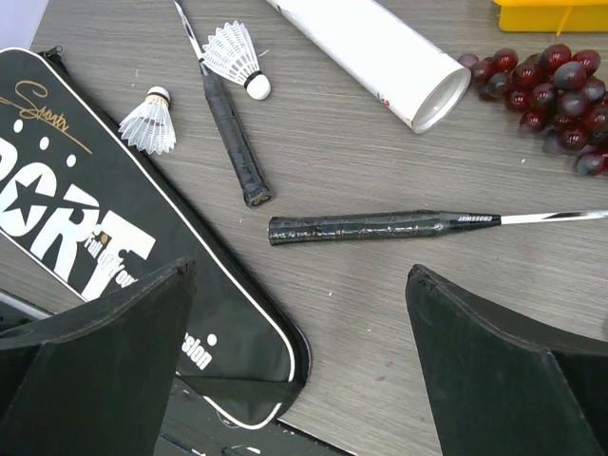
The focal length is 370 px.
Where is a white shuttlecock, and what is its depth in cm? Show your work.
Location: (229, 56)
Endpoints: (216, 73), (256, 56)
Apparent size = √((256 − 216)² + (73 − 56)²) = 43 px
Real size ≈ 4.8 cm
Distance = focal length × real size ÷ apparent size = 370 × 4.8 ÷ 43 = 41.3 cm
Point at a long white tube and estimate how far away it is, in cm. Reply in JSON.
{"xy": [406, 71], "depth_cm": 31.3}
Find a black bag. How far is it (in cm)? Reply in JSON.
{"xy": [89, 208], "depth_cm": 45.8}
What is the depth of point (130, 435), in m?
0.097
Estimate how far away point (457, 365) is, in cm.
10.1
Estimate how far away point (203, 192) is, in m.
0.426
